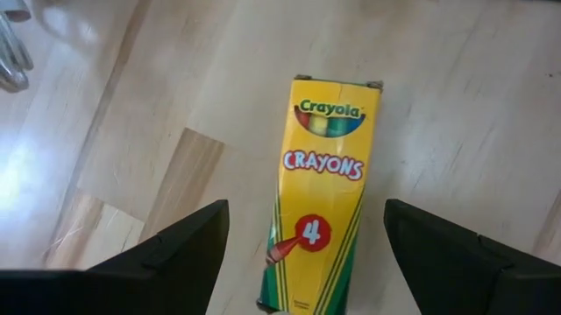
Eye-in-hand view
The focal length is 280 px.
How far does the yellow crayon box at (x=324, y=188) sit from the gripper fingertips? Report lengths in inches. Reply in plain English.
The gap from the gripper tips to the yellow crayon box at (x=324, y=188) is around 0.4 inches.
